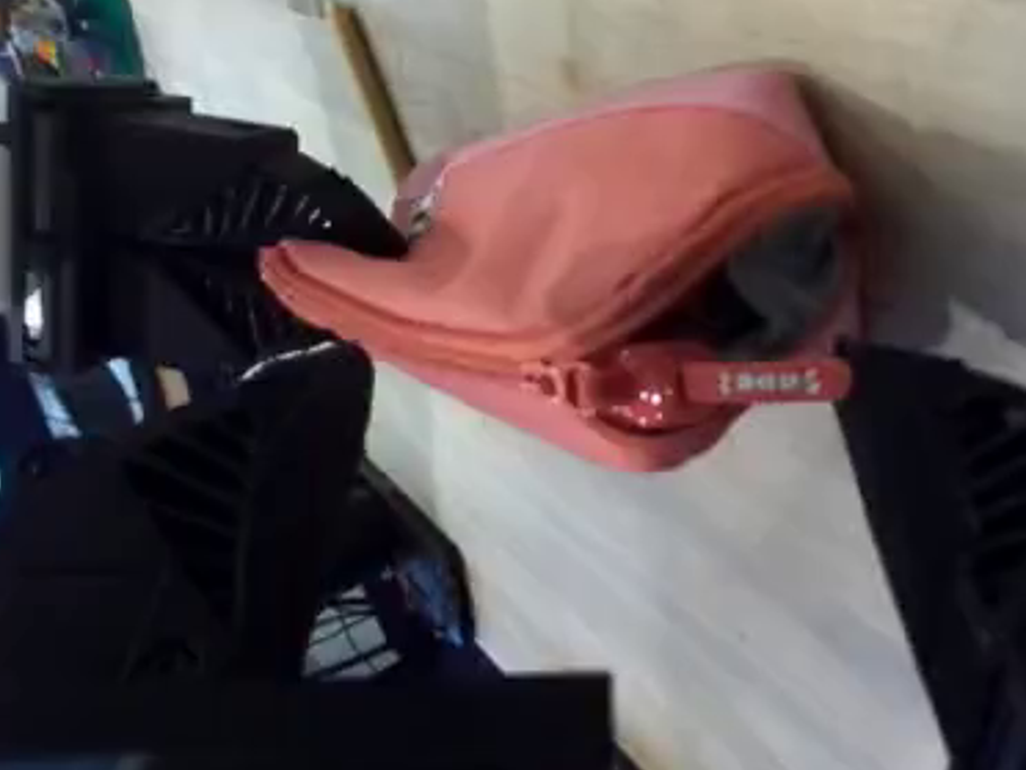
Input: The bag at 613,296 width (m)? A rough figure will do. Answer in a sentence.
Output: In reality, the bag at 613,296 is 0.13 m wide.
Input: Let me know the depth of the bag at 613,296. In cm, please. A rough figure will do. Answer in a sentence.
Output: In camera coordinates, the bag at 613,296 has a depth of 21 cm.
